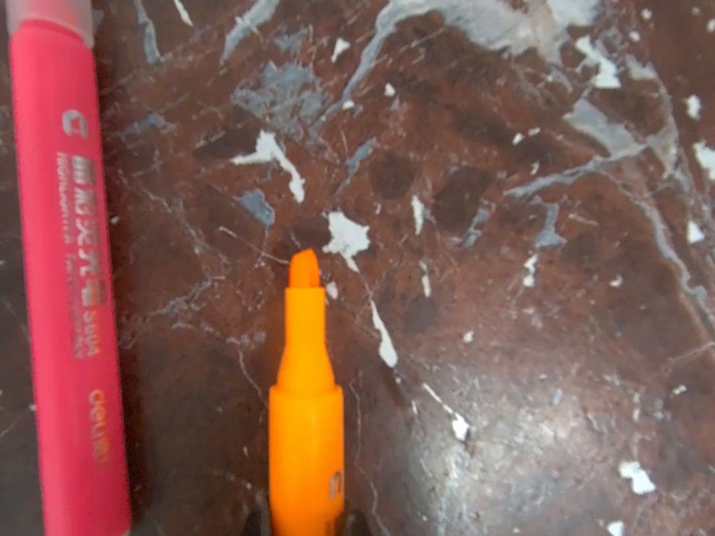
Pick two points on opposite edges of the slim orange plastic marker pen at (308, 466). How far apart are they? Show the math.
Actual span ≈ 1.4 cm
Opposite edges: (270, 466), (342, 466)
Span in the image = 342 − 270 = 72 px
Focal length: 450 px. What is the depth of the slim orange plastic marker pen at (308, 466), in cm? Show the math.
Distance from the camera = focal length × actual span ÷ span in the image = 450 × 1.4 ÷ 72 = 8.8 cm
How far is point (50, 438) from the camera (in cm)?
8.5
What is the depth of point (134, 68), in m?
0.097
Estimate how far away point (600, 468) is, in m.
0.099
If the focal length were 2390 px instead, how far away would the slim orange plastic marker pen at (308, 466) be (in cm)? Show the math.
Distance from the camera = focal length × actual span ÷ span in the image = 2390 × 1.4 ÷ 72 = 46.5 cm
